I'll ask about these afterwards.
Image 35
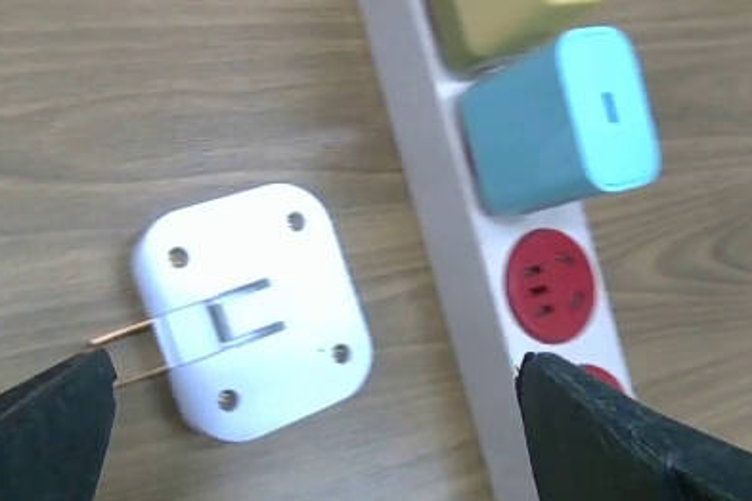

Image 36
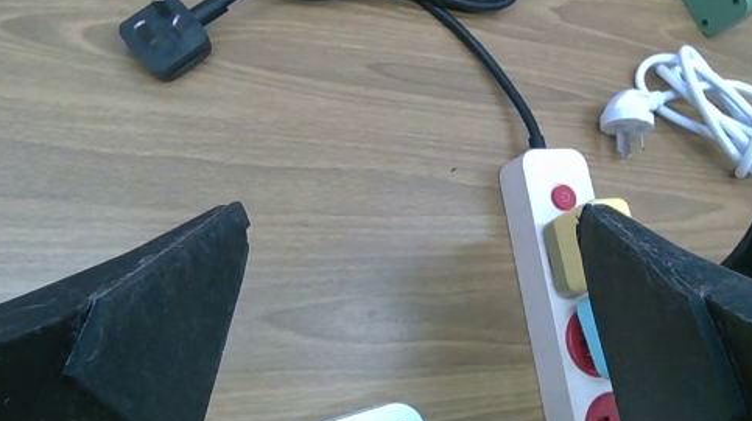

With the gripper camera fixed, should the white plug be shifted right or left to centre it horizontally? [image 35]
right
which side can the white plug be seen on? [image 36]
right
